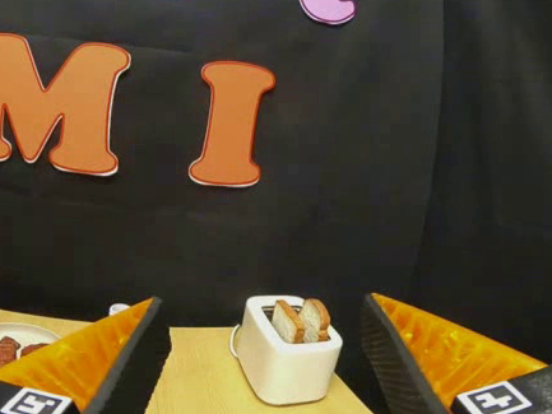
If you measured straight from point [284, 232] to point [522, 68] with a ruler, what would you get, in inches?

That's roughly 29.0 in.

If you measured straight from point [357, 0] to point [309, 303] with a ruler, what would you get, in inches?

That's roughly 32.7 in.

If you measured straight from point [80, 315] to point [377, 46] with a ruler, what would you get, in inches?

That's roughly 42.7 in.

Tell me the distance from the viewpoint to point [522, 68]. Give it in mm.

Approximately 802 mm.

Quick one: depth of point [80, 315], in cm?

92.0 cm, roughly.

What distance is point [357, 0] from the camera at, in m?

Estimated at 0.913 m.

